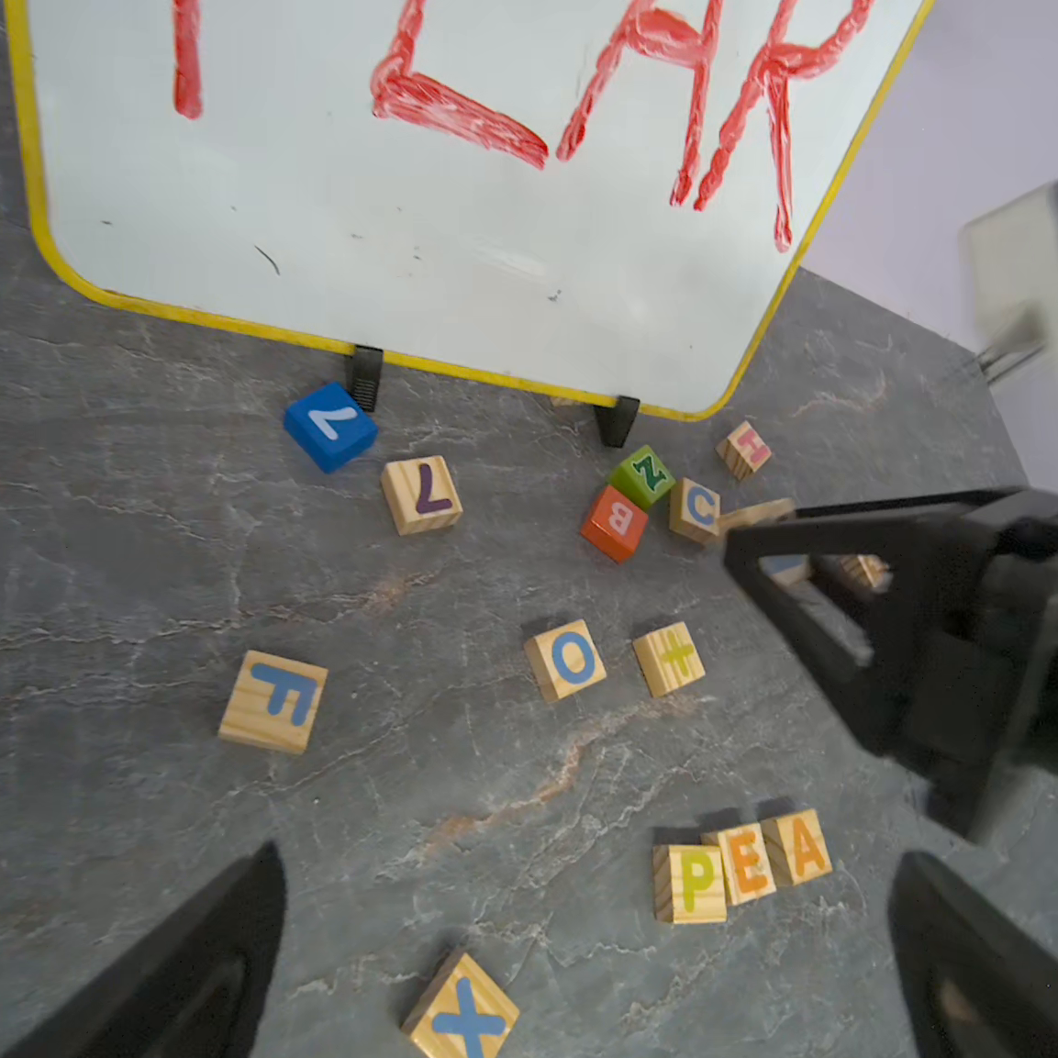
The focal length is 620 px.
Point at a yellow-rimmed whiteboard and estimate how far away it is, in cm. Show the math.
Location: (405, 177)
Edge pixels: (30, 209), (821, 209)
Span in pixels = 821 - 30 = 791 px
Real span: about 36.5 cm
Distance from the camera = focal length * real span / span in pixels = 620 * 36.5 / 791 = 28.6 cm
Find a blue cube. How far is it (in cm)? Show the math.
Location: (331, 426)
Edge pixels: (305, 398), (356, 456)
Span in pixels = sqrt((356 - 305)^2 + (456 - 398)^2) = 77 px
Real span: about 3.4 cm
Distance from the camera = focal length * real span / span in pixels = 620 * 3.4 / 77 = 27.4 cm
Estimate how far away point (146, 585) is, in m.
0.24
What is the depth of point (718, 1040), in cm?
28.2
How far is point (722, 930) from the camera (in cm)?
30.4
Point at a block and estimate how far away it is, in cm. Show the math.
Location: (460, 1022)
Edge pixels: (429, 987), (497, 1055)
Span in pixels = sqrt((497 - 429)^2 + (1055 - 987)^2) = 96 px
Real span: about 3.5 cm
Distance from the camera = focal length * real span / span in pixels = 620 * 3.5 / 96 = 22.6 cm
